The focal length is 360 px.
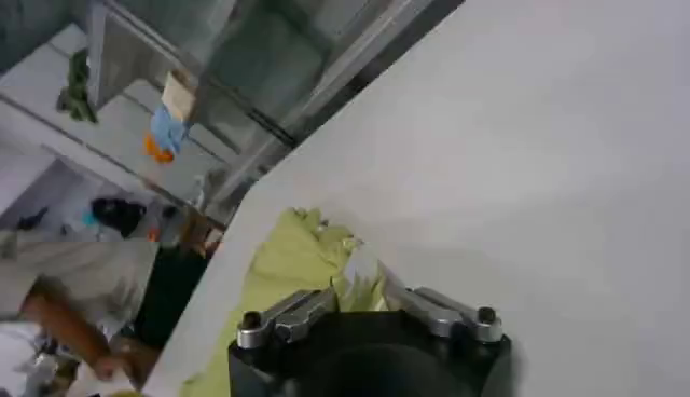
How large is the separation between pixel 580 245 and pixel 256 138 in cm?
174.3

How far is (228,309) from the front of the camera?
17.29 inches

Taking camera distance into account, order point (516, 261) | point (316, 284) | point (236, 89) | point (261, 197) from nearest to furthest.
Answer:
point (516, 261) < point (316, 284) < point (261, 197) < point (236, 89)

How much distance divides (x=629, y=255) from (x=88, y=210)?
14.139ft

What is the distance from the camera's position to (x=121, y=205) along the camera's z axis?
3.48 metres

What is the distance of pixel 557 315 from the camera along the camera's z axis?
0.12 m

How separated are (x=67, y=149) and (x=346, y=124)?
4096mm

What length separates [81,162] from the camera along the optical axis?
11.778ft

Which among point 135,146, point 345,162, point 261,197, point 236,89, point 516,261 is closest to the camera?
point 516,261

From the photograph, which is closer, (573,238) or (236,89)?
(573,238)

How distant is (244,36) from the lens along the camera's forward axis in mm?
1132

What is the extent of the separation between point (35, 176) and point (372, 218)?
4.46 metres

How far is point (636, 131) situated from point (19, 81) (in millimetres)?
3026

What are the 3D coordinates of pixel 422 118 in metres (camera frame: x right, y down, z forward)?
(0.059, -0.071, 0.290)

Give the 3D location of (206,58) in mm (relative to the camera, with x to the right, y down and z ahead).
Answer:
(-415, -425, 1029)

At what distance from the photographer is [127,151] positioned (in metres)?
2.58

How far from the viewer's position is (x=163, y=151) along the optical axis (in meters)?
1.60

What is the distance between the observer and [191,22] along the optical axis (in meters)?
1.03

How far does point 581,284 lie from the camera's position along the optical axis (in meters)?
0.12

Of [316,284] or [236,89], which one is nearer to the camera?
[316,284]

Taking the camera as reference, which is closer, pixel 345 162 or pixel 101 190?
pixel 345 162

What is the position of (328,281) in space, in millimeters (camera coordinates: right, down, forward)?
(-16, 56, 267)

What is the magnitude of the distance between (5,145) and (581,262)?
478.6 cm
